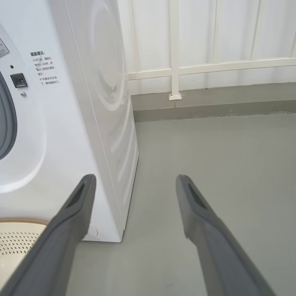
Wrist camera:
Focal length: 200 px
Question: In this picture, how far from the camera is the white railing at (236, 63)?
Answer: 972 mm

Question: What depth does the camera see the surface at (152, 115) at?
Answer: 1048 mm

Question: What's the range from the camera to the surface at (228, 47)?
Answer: 981 mm

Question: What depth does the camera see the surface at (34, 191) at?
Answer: 419 mm

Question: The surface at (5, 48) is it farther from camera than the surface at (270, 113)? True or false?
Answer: False

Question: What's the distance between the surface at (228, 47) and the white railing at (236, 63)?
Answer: 89 mm

